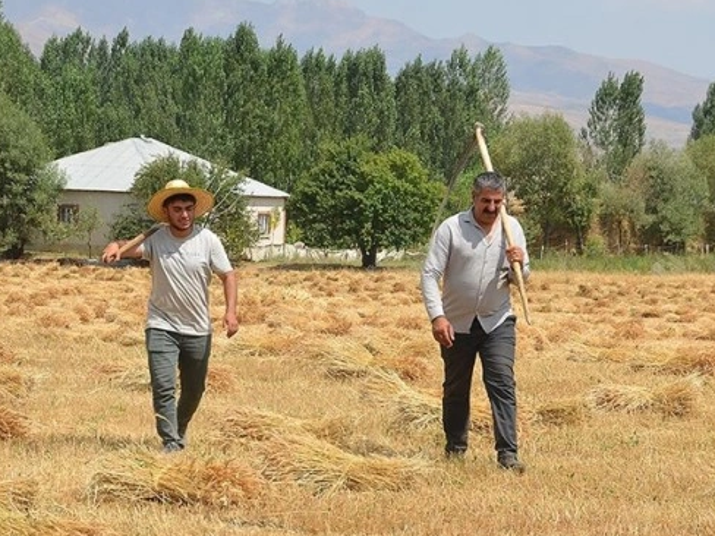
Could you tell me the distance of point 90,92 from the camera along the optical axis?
6604 centimetres

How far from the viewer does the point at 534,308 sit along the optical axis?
94.3 ft

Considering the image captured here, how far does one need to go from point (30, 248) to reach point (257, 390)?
48.8 m

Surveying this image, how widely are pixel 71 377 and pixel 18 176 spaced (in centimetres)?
3995

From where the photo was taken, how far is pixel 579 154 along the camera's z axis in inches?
2555

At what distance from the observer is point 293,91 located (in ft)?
213

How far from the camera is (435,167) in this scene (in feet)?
223

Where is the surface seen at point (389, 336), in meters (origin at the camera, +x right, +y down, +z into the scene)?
(0.44, 0.96, 18.07)

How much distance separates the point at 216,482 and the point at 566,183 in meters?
56.5

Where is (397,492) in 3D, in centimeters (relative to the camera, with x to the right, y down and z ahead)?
(23, 129, 740)

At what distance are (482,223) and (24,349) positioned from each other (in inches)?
346

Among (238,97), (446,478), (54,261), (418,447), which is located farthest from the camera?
(238,97)

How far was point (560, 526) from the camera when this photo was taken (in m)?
6.53

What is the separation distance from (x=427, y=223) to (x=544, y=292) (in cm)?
1870

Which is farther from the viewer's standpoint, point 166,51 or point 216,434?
point 166,51

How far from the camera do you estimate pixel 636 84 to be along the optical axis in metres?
78.5

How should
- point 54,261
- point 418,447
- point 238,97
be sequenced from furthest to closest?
point 238,97 → point 54,261 → point 418,447

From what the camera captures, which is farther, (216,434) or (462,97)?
(462,97)

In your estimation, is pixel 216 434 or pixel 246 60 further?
pixel 246 60

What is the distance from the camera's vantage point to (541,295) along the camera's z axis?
33.9 m

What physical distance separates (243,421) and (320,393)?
3.10 m

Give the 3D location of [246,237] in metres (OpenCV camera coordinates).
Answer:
(-4.57, -1.24, 53.38)

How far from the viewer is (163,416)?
28.5ft
